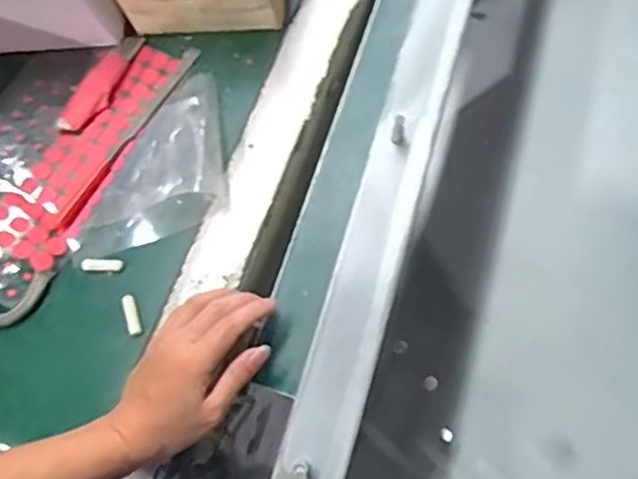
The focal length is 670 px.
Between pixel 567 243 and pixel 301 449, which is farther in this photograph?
pixel 567 243

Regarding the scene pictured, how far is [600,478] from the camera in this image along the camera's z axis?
17.67 inches

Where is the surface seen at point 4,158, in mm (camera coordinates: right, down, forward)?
(-256, -68, 558)

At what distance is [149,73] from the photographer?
56.6 cm

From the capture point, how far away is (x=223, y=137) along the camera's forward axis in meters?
0.53

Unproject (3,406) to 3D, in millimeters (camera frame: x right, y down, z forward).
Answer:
(-225, 117, 512)

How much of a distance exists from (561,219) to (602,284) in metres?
0.05

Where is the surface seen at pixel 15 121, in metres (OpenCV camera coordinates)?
(-0.252, -0.100, 0.563)

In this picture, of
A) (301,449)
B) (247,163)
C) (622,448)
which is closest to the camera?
(301,449)

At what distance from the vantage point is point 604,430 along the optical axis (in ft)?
1.50

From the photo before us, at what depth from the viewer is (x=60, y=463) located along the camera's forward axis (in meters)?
0.42

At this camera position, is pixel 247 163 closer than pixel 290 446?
No

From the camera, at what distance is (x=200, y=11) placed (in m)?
0.55

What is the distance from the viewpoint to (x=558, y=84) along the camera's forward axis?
509 millimetres

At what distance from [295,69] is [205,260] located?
0.17 m

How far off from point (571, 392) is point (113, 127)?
0.41m

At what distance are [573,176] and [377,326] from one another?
0.24m

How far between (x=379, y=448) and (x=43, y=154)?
0.35 m

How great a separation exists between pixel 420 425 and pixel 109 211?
11.33 inches

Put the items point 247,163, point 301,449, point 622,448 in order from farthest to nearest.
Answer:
point 247,163, point 622,448, point 301,449

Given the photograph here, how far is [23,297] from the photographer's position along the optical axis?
20.49 inches

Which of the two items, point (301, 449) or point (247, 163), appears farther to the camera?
point (247, 163)

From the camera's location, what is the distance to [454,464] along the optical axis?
46.1 centimetres
